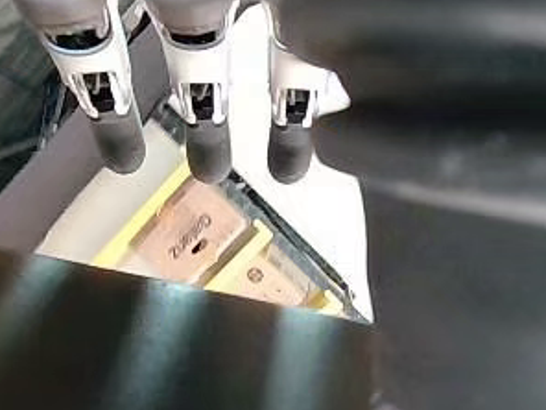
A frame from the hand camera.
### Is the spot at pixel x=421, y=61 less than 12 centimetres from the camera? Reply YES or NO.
YES

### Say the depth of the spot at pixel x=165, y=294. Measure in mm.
119 millimetres

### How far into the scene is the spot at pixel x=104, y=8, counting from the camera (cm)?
10.6 centimetres

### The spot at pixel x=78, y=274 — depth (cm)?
12.3 centimetres

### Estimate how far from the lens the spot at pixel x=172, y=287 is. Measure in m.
0.122 metres

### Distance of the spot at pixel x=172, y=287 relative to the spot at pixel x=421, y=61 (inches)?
3.3 inches

